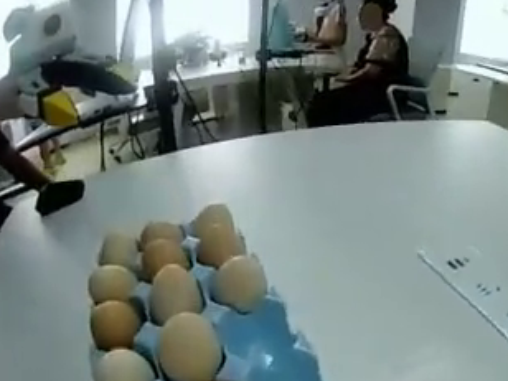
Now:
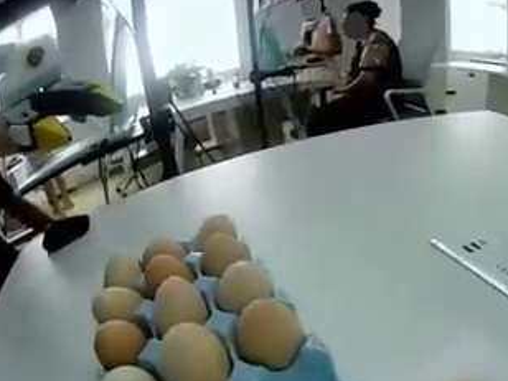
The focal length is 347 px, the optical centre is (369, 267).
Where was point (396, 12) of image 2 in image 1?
[411, 8]
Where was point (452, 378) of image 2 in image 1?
out of view
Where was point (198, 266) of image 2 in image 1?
[194, 253]
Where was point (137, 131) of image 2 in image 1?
[140, 100]
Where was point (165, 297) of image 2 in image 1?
[164, 285]
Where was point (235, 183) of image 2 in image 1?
[233, 168]
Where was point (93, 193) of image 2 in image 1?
[85, 150]
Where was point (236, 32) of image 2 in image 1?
[249, 7]
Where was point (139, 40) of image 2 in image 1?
[154, 11]
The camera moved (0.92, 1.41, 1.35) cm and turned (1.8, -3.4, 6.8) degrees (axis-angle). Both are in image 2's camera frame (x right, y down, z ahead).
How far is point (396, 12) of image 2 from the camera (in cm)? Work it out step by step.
Same point in image 1: (411, 8)
Lens distortion: too large to triangulate
Depth ≈ 313.2 cm
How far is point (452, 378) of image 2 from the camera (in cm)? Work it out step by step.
Same point in image 1: out of view, so can't triangulate
Depth ≈ 16.7 cm
